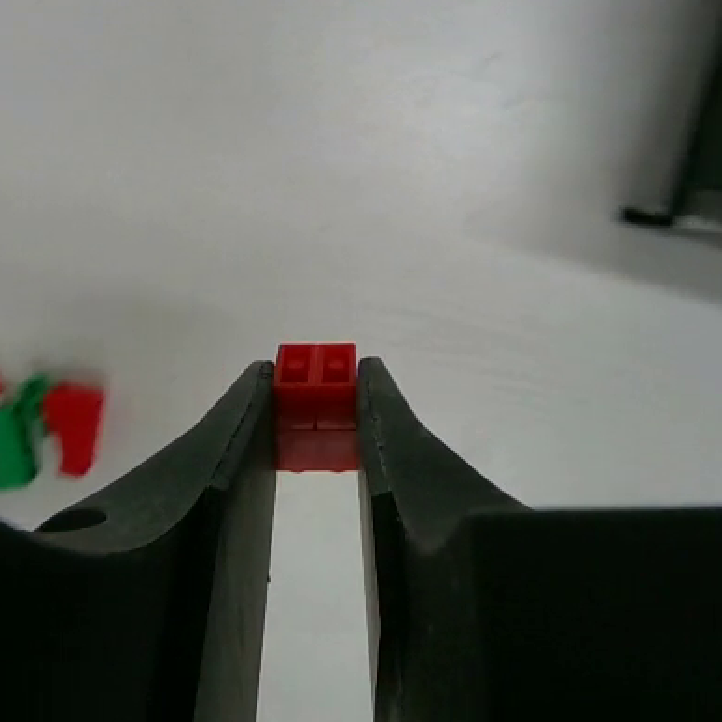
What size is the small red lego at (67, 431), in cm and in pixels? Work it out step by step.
True span ≈ 3.4 cm
Edges: (62, 472), (75, 384)
Apparent span = sqrt((75 - 62)^2 + (472 - 384)^2) = 89 px
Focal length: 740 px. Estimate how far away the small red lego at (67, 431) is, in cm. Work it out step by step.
Depth = focal length * true span / apparent span = 740 * 3.4 / 89 = 28.3 cm
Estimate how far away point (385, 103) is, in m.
0.276
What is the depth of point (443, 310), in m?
0.288
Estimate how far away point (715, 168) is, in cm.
25.2
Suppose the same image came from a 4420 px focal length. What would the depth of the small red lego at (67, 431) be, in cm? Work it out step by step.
Depth = focal length * true span / apparent span = 4420 * 3.4 / 89 = 168.9 cm
